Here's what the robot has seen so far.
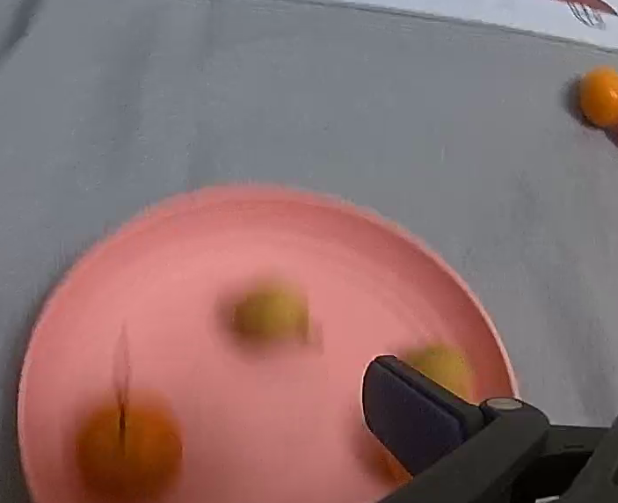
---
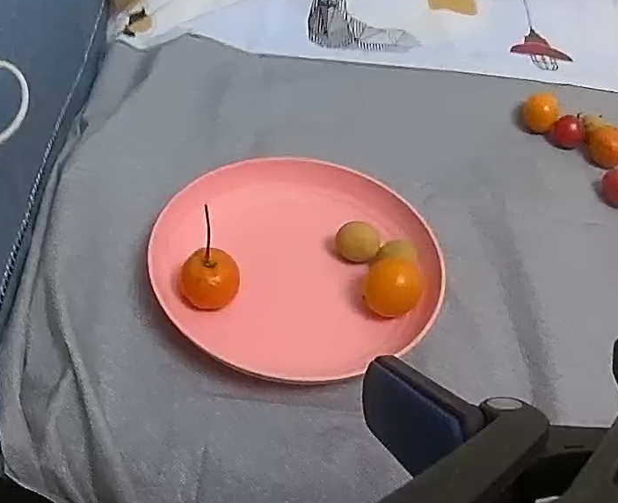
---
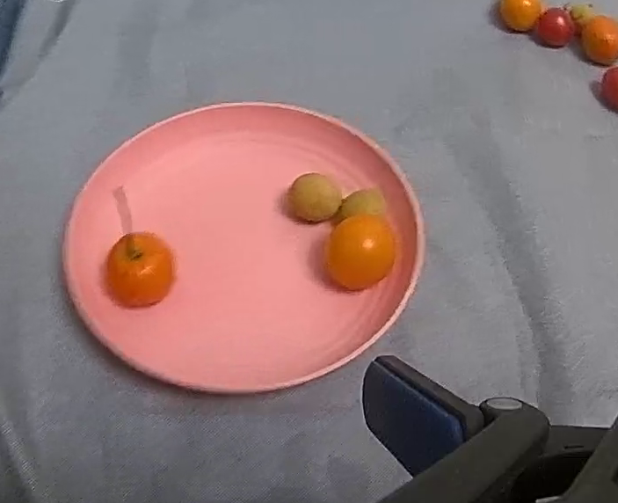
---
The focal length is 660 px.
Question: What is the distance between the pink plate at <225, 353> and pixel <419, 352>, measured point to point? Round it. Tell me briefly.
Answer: ~0.10 meters

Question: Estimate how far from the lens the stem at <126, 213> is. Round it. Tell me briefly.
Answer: 0.38 meters or so.

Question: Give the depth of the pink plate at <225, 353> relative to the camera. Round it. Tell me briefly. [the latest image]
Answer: Approximately 0.34 meters.

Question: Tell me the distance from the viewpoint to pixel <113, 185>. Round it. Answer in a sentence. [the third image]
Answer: I'd say 0.39 meters.

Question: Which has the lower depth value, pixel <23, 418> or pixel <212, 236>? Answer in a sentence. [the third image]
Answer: Pixel <23, 418> is in front.

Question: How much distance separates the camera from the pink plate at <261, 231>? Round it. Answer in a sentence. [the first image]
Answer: Its depth is about 0.30 meters.

